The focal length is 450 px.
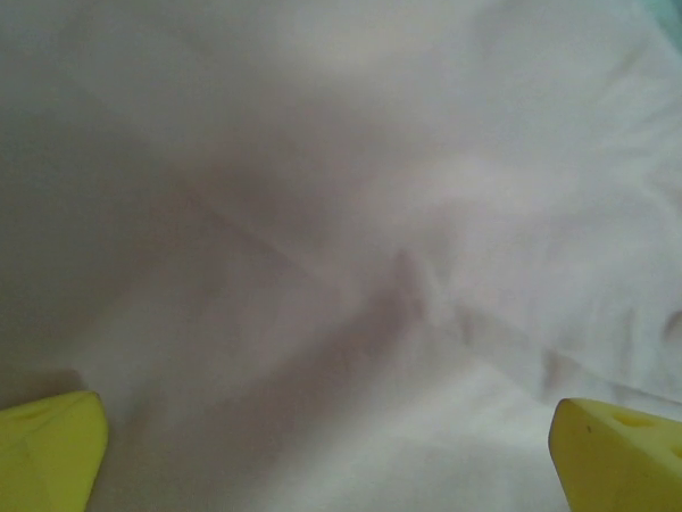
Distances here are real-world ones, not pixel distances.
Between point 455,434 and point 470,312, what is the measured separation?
51 mm

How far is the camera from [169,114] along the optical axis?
11.4cm

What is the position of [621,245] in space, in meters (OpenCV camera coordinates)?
(0.176, -0.007, 0.285)

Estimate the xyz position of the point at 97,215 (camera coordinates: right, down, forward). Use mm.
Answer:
(-57, -9, 102)

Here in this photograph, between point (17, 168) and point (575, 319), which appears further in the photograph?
point (575, 319)

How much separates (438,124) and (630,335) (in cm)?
18.5

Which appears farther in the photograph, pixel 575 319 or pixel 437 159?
pixel 575 319

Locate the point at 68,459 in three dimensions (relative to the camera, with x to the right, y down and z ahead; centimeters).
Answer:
(-5.1, 3.8, 8.1)

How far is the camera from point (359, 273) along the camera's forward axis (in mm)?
155

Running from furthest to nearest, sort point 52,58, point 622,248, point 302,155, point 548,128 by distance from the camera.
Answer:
1. point 622,248
2. point 548,128
3. point 302,155
4. point 52,58

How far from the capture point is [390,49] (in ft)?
0.563

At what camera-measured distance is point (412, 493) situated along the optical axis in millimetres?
166

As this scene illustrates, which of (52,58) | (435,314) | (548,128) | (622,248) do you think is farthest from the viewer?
(622,248)

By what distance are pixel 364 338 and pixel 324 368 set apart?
0.75 inches

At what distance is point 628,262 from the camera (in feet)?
0.928

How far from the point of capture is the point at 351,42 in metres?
0.158

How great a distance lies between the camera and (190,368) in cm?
11.4

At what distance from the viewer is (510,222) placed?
0.222 metres

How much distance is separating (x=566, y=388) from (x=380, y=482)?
0.138m

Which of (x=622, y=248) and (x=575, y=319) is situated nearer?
(x=575, y=319)

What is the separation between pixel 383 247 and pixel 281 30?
0.080 metres

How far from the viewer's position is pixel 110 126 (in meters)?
0.105

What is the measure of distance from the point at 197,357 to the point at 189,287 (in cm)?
1.9
